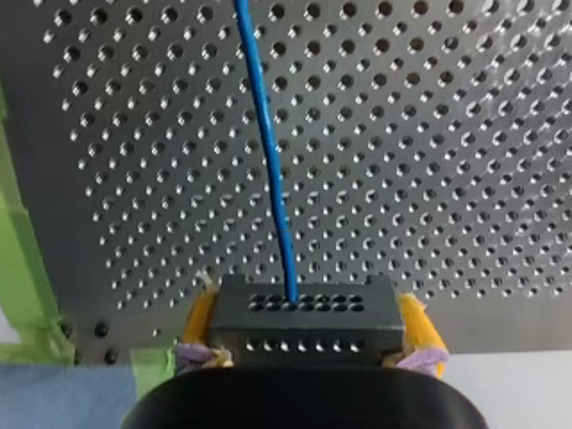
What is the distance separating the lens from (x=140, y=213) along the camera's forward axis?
0.378 meters

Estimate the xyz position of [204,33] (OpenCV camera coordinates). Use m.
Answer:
(-0.047, -0.104, 0.314)

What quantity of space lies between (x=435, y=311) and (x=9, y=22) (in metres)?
0.352

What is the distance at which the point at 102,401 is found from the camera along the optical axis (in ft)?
1.693

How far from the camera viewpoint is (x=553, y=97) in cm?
33.3

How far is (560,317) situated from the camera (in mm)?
430

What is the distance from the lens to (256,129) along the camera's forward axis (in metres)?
0.345

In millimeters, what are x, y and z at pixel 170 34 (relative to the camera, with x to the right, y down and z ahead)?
(-66, -103, 315)

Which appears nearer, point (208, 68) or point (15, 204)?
point (208, 68)

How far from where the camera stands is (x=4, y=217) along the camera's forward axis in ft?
1.246

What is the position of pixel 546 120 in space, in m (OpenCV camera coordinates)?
(0.167, -0.060, 0.344)

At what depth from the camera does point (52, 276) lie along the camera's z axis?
16.06 inches

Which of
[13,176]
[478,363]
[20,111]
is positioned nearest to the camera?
[20,111]

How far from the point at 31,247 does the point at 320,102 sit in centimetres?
23.3

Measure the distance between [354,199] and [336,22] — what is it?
0.387 ft

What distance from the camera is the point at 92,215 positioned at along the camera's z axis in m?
0.379

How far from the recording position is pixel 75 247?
39.4 centimetres

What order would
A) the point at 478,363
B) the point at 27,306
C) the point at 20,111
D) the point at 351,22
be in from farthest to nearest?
the point at 478,363 → the point at 27,306 → the point at 20,111 → the point at 351,22

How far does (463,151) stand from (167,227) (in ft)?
0.692

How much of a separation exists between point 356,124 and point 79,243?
21.4 cm

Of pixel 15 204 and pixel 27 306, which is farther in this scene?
pixel 27 306

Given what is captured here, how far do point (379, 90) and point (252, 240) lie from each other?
13.8 cm

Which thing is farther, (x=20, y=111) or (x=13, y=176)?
(x=13, y=176)
